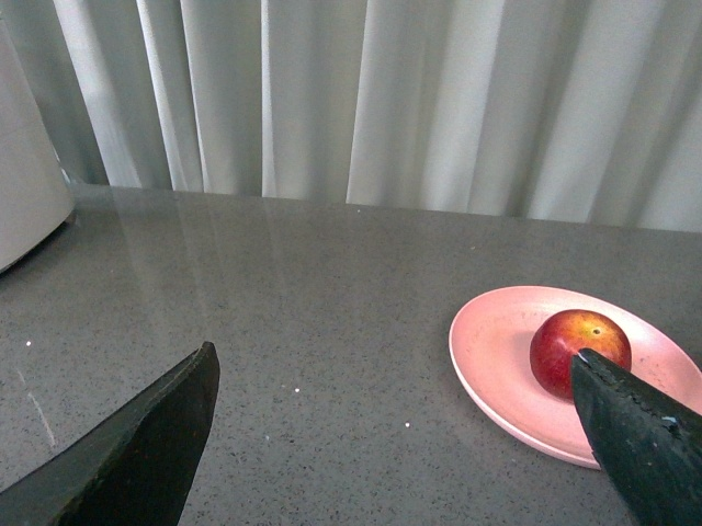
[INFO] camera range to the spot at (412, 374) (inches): 16.6
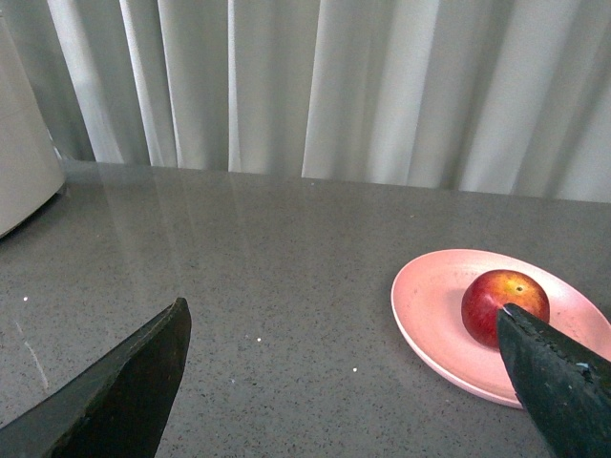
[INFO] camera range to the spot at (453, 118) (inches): 25.8
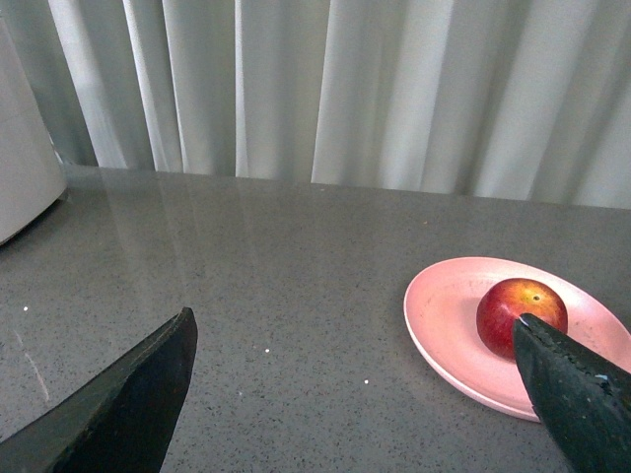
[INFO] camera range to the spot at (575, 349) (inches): 3.2
